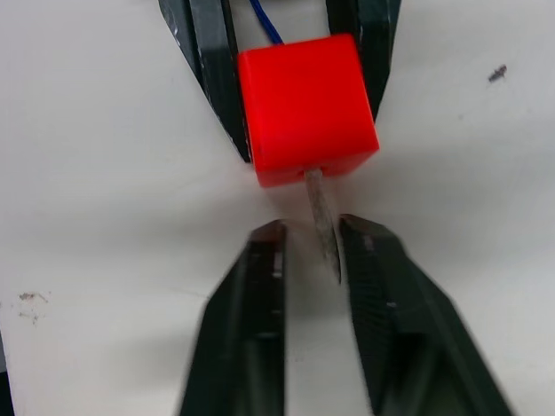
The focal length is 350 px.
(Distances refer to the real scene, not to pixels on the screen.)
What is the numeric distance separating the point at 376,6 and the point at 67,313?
0.384ft

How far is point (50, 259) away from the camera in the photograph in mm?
101

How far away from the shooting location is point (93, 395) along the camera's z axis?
98mm

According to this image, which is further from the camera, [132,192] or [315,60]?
[132,192]

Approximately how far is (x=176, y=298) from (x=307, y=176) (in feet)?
0.168

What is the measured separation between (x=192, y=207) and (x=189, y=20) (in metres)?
0.049

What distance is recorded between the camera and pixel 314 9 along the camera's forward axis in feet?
0.355

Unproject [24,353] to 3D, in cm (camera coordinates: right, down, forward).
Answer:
(-7.2, 4.1, 9.9)

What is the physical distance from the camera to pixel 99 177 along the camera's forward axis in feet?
0.338

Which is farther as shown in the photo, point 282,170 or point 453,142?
point 453,142

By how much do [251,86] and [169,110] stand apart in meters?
0.037

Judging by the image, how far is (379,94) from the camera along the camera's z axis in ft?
0.298

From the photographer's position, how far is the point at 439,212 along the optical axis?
104 millimetres

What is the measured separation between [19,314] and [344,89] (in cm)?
10.8

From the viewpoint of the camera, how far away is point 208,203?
4.06 inches

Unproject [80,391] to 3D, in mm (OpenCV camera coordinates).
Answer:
(-56, 52, 98)

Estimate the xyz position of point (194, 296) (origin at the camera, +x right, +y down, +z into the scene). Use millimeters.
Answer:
(-24, 25, 100)

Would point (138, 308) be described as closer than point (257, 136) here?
No

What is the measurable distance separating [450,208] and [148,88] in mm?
99

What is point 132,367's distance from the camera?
0.099 m

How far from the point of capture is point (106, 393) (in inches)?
3.86
